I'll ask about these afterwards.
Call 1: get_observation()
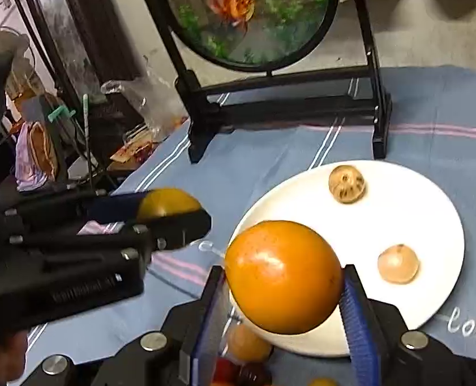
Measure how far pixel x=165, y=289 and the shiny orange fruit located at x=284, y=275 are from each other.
Just about 14.4 inches.
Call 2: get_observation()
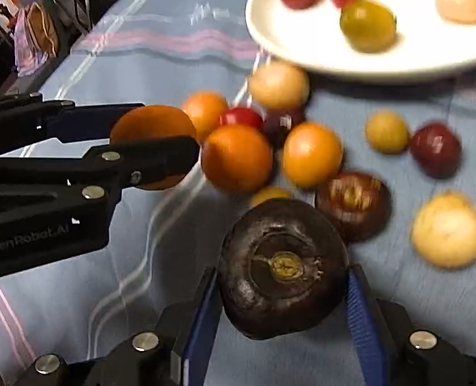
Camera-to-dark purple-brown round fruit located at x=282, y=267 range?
The depth is 4.2 inches.
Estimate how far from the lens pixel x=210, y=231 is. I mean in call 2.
Depth: 8.8 inches.
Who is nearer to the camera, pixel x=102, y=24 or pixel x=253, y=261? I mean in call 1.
Pixel x=253, y=261, I think.
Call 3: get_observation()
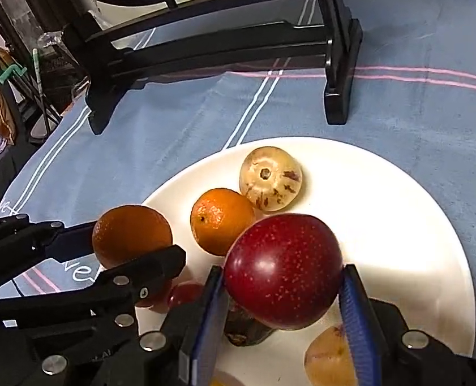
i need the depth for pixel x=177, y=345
Its depth is about 3.2 inches.
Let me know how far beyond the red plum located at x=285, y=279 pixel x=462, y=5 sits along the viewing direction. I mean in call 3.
7.7 inches farther.
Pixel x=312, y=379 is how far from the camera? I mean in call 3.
Around 6.4 inches.
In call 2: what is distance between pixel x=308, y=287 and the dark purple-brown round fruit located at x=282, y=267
Straight line: 0.4 inches.
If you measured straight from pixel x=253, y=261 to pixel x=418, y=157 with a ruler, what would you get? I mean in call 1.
Around 16.0 inches, point to point.
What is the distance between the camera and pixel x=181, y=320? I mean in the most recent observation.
About 3.6 inches.
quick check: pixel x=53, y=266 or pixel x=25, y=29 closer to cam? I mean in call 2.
Should be pixel x=53, y=266.
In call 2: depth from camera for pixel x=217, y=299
Close to 4.4 inches.
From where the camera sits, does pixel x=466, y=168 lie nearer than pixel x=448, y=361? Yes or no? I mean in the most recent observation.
no
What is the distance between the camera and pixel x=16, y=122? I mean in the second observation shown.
Depth: 5.6 inches.
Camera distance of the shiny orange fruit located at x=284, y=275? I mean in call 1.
Somewhere near 3.9 inches.
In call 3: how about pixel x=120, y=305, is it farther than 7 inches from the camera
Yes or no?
no
